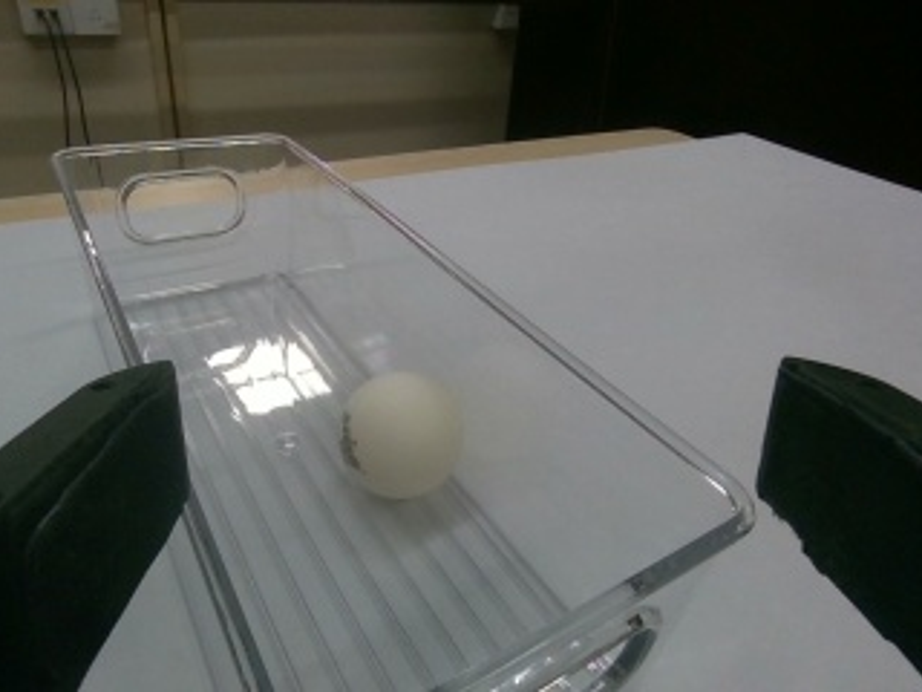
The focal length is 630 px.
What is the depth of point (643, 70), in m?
1.31
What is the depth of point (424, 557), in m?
0.20
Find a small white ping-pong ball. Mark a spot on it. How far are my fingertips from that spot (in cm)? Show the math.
Where the fingertips would meet: at (462, 388), depth: about 11.4 cm
Small white ping-pong ball: at (401, 436), depth: about 18.9 cm
Ahead = object depth - fingertip depth = 18.9 - 11.4 = 7.5 cm
Right of the fingertips: about -1.2 cm
Down from the fingertips: about 2.0 cm
Straight-line distance = sqrt(ahead^2 + right^2 + down^2) = sqrt(7.5^2 + (-1.2)^2 + 2.0^2) = 7.9 cm
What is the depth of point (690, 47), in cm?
119.8
